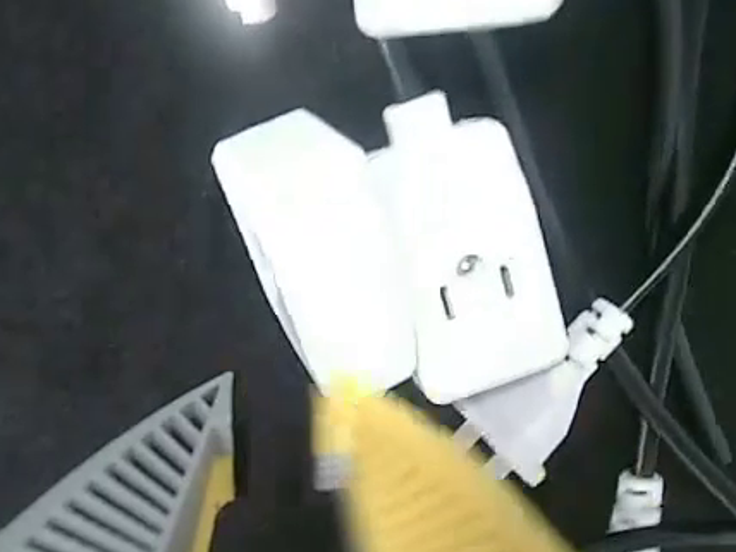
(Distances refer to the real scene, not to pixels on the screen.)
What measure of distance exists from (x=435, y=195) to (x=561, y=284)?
45 mm

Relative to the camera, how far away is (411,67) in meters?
0.158

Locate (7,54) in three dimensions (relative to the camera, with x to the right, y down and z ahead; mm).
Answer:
(-67, -42, 141)

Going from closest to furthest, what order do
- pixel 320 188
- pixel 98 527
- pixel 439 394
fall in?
pixel 98 527, pixel 320 188, pixel 439 394

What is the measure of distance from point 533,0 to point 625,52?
4.5 centimetres

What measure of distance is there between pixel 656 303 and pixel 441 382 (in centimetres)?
5.8

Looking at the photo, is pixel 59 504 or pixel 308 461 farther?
pixel 308 461

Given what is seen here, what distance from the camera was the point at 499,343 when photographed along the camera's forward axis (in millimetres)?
155

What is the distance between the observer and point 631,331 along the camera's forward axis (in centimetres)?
18.3

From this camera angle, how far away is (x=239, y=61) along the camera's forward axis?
5.94 inches

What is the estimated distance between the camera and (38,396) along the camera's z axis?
6.23 inches

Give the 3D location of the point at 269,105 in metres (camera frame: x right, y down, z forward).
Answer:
(-0.020, -0.034, 0.154)

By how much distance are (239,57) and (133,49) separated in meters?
0.020

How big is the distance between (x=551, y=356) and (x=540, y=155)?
0.140ft

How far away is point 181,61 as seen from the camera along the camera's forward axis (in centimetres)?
14.8

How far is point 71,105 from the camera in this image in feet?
0.478

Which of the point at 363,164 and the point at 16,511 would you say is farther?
the point at 16,511

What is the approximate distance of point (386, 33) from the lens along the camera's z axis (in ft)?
0.429

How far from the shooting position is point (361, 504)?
99mm

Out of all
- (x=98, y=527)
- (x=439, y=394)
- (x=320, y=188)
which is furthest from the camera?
(x=439, y=394)

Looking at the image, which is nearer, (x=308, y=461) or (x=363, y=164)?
(x=363, y=164)

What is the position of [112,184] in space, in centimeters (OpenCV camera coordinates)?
(-5.1, -1.8, 15.1)
